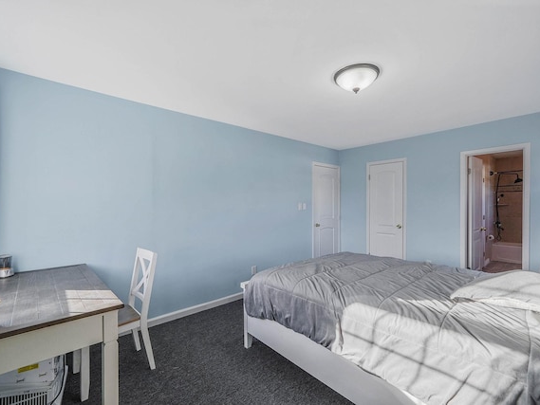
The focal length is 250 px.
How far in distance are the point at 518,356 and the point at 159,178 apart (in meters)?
3.01

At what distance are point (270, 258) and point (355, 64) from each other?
9.16 feet

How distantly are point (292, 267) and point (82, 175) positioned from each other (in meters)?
2.10

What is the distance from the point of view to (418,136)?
384 cm

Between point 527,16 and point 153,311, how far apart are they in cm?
378

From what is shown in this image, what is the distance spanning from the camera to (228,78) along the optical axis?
2.14 metres

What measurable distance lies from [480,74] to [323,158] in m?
2.72

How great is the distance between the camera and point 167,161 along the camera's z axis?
9.37 ft

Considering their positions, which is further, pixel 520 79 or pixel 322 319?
pixel 520 79

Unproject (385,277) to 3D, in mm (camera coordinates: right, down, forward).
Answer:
(943, 609, 2013)

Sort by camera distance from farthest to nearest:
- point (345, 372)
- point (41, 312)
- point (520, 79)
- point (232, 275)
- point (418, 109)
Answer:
point (232, 275)
point (418, 109)
point (520, 79)
point (345, 372)
point (41, 312)

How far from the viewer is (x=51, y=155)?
7.28ft

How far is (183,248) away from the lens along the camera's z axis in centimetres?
297

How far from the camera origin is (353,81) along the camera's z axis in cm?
198

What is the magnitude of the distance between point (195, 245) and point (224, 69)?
6.45 ft

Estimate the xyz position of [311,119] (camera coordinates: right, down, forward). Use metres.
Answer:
(0.53, -1.06, 3.17)

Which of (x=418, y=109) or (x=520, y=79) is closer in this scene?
(x=520, y=79)

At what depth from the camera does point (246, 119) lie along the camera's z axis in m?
3.21

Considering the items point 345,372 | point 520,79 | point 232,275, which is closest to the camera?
point 345,372

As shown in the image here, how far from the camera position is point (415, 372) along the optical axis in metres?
1.23

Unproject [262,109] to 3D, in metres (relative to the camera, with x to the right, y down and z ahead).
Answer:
(-0.08, -1.05, 2.84)

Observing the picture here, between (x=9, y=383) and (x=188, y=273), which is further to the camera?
(x=188, y=273)

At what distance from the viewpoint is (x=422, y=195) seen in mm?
3825
